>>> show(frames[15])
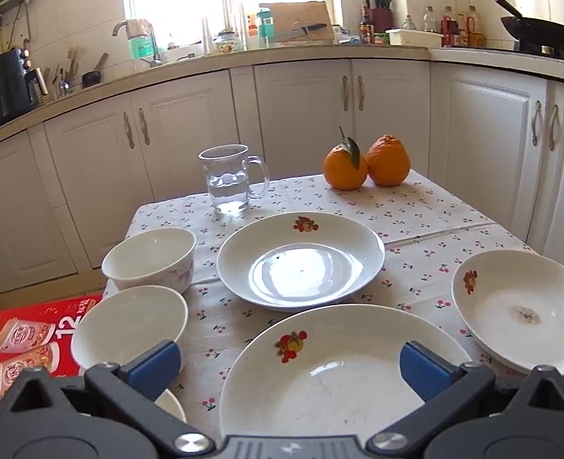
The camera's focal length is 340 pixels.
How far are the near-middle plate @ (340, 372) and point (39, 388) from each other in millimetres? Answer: 226 mm
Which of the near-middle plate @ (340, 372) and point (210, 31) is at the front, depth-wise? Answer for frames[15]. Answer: The near-middle plate @ (340, 372)
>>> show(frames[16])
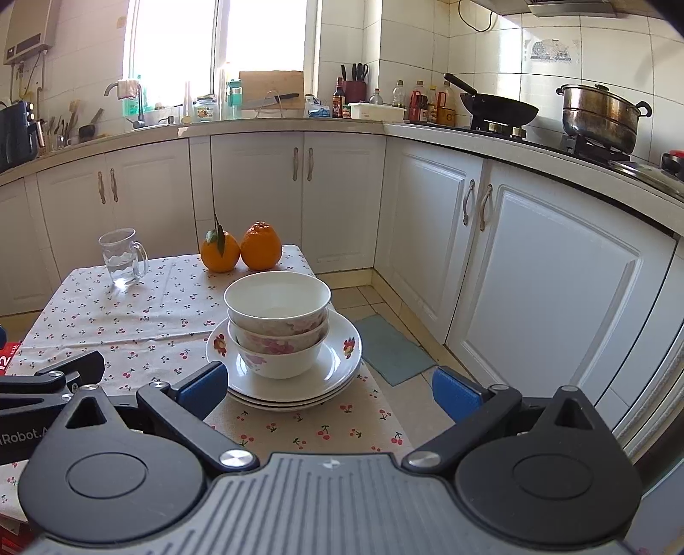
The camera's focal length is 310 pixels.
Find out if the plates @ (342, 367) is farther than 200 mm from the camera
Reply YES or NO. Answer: YES
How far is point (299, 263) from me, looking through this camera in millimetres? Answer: 653 mm
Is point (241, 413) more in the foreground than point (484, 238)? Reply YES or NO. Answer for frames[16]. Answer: YES
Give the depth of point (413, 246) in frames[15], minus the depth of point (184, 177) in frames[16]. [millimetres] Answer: -727 mm
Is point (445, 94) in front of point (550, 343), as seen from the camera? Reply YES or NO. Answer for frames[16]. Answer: NO
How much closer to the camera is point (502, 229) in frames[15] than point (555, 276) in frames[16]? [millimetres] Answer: 202 mm
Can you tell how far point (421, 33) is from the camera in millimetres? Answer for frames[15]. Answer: 1210 mm
